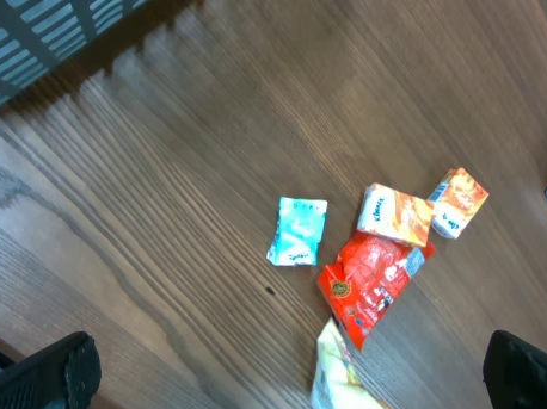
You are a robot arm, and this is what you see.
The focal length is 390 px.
Counting pixel columns from the left edge, does the orange carton at column 460, row 196 come after the middle column? yes
Tapping the red pouch on its right edge sends it which way, toward the centre or away from the centre of the image? toward the centre
